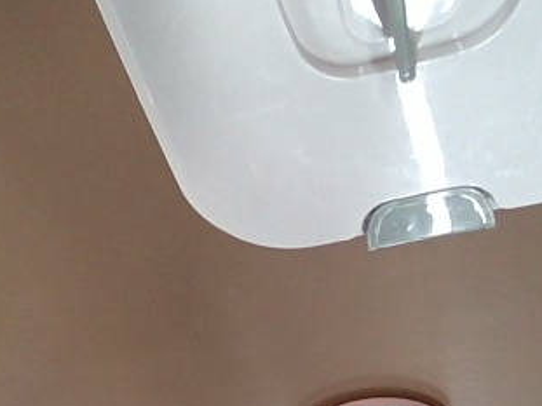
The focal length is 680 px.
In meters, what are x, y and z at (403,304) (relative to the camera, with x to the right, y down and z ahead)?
(0.121, 0.095, 0.636)

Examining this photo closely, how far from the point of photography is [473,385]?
727mm

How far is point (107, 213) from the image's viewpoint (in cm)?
55.1

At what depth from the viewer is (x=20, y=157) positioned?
0.512 metres

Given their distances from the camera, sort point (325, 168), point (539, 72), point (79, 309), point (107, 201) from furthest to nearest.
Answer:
point (79, 309)
point (107, 201)
point (325, 168)
point (539, 72)

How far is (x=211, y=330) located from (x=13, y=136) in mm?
273

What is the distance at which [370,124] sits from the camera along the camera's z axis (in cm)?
32.0

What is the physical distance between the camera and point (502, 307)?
643 millimetres

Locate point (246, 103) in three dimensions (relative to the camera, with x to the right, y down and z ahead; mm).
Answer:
(-12, -44, 310)

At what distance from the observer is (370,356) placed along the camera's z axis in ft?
2.261

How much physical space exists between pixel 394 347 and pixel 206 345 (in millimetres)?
188

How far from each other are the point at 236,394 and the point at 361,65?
513 millimetres

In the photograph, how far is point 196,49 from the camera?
11.50 inches

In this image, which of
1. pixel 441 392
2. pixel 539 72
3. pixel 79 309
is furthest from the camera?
pixel 441 392

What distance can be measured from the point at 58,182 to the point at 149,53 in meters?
0.268

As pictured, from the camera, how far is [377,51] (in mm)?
301

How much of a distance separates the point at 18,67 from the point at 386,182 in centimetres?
27.3

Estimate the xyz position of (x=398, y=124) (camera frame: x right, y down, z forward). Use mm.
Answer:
(56, -34, 321)

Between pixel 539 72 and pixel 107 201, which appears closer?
pixel 539 72

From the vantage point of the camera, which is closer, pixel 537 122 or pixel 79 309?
pixel 537 122

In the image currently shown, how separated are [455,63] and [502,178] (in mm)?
70

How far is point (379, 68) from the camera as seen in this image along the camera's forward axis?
11.96 inches

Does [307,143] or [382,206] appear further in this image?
[382,206]
